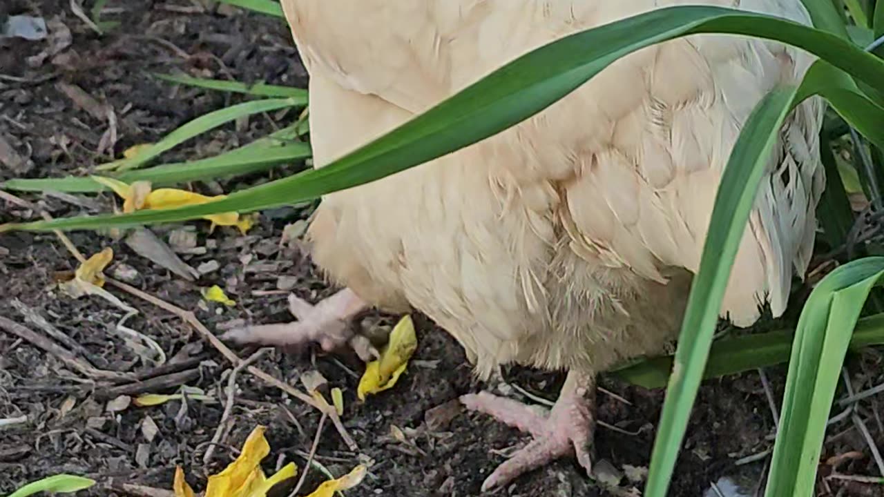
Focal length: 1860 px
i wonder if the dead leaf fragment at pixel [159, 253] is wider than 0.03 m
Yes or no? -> No.
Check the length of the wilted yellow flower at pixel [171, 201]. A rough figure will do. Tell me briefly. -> Roughly 0.09 m at its longest.
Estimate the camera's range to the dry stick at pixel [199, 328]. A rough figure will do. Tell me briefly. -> It's roughly 0.97 m from the lens.
